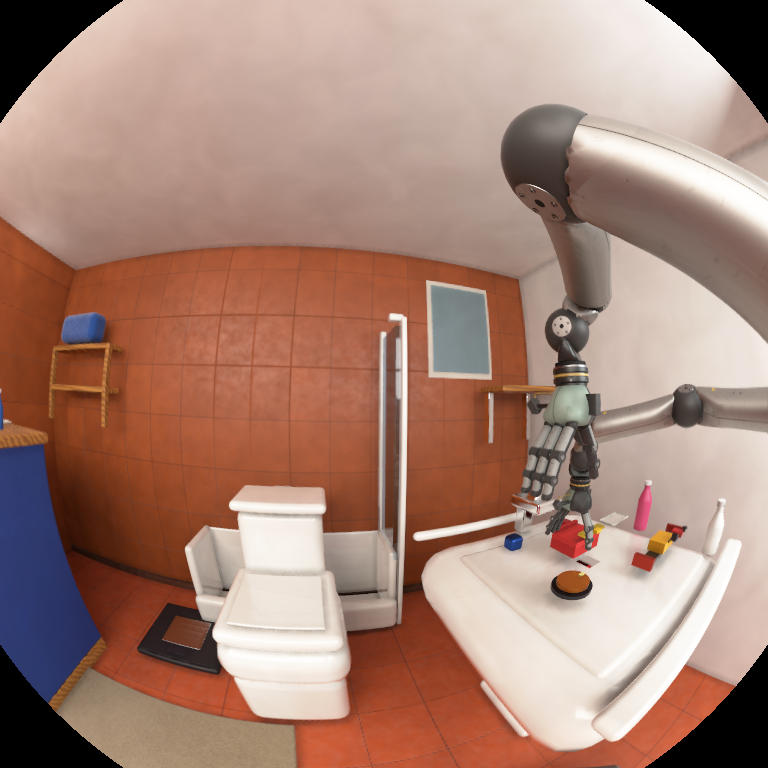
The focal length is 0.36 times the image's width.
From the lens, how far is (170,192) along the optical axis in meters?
0.96

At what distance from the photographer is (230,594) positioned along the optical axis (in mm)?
794

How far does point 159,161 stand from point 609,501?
10.190 feet

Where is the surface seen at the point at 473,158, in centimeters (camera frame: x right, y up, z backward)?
(41.5, 104.6, -95.5)

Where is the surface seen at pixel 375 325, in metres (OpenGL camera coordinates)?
(-0.057, 0.395, -1.859)

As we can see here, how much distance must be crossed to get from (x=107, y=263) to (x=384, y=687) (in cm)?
351.5

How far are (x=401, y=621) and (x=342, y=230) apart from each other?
8.569ft

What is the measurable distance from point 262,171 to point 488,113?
106.6cm

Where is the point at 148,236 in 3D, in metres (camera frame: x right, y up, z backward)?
(-1.655, 1.036, -1.272)

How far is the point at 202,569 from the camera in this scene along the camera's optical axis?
3.974 feet

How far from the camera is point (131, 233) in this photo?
116.9 centimetres

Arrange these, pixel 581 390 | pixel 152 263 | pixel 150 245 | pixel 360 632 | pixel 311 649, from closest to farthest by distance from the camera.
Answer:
pixel 581 390
pixel 311 649
pixel 360 632
pixel 150 245
pixel 152 263

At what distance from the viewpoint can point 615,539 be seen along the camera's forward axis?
2.343 feet

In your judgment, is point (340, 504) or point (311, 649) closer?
point (311, 649)

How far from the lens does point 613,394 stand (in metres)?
1.30

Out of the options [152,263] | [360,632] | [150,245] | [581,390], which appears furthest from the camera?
[152,263]

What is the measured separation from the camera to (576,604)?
1.492 ft

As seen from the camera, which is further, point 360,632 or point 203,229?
point 203,229

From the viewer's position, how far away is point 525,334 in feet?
7.07

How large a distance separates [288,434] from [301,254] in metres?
1.24

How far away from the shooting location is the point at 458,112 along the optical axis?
70.1cm

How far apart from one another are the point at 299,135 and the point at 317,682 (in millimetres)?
2147

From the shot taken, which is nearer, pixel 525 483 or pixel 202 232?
pixel 525 483
